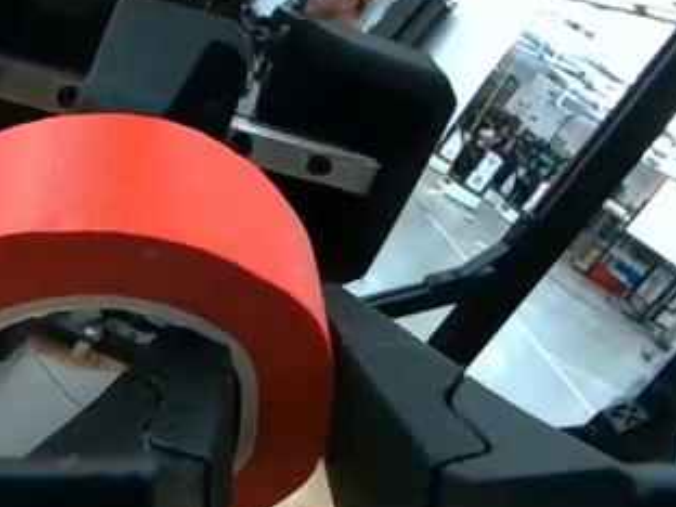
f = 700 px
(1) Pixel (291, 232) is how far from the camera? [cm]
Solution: 9.6 cm.
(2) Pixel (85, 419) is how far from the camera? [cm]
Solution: 6.3 cm.
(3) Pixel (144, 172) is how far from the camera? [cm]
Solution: 8.4 cm.
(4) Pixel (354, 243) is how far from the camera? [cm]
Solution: 18.6 cm.
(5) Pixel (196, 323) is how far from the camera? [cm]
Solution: 8.3 cm.
